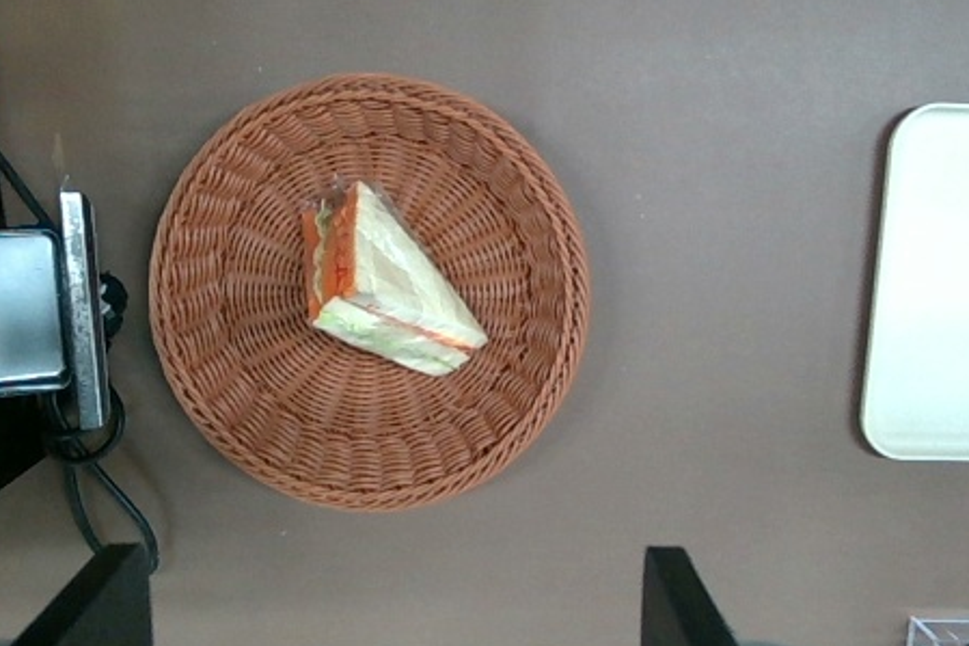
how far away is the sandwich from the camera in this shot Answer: The sandwich sits 50.1 centimetres from the camera.
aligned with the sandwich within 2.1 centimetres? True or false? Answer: false
